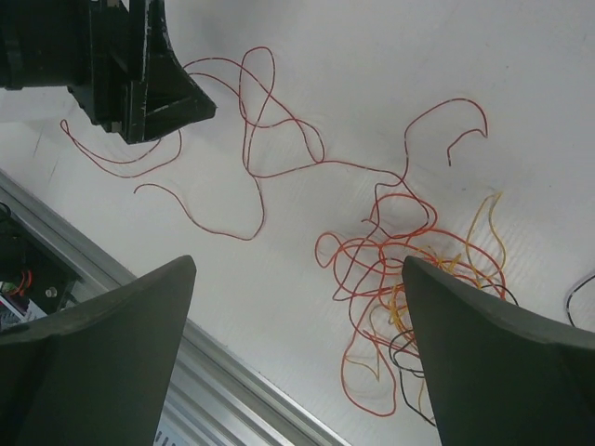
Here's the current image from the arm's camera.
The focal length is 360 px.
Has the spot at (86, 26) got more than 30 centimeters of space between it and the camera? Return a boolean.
false
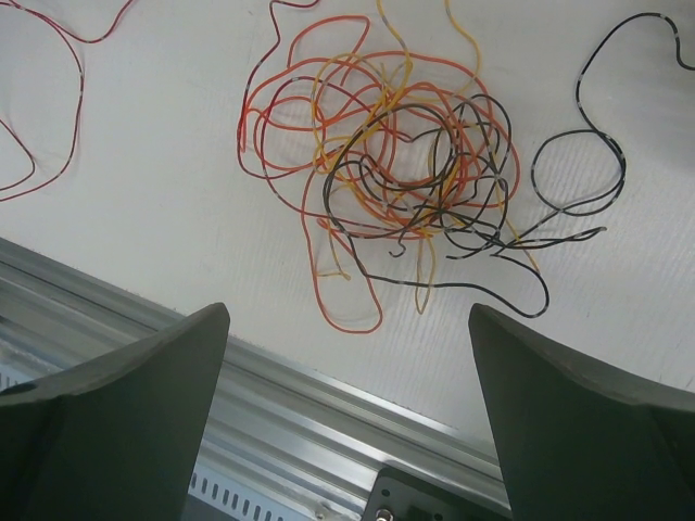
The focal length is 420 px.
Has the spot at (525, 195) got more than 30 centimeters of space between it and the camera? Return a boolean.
false
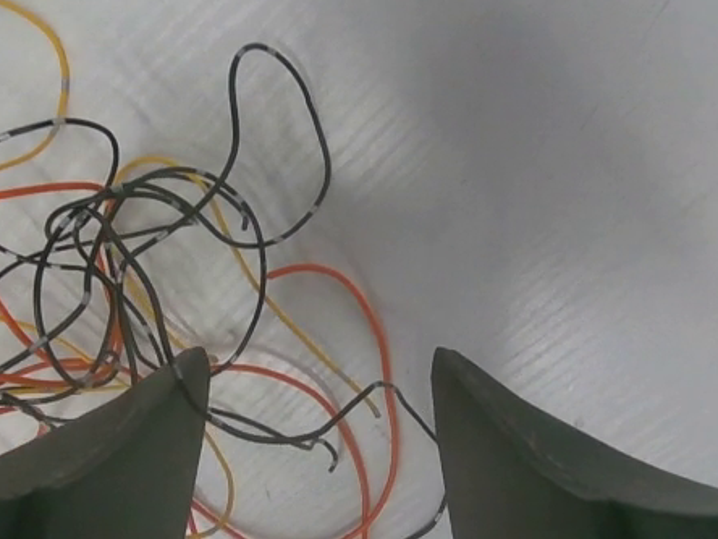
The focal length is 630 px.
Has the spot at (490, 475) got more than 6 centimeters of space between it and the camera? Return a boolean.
true
